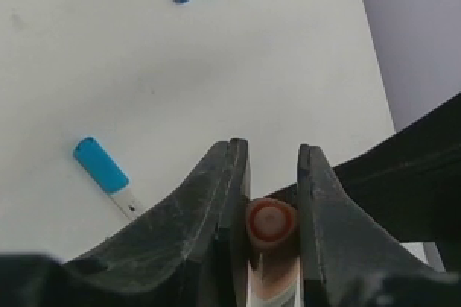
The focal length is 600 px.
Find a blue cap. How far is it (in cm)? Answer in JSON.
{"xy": [93, 157], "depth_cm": 29.2}
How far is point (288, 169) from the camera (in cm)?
47.3
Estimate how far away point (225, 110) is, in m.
0.409
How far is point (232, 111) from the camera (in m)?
0.417
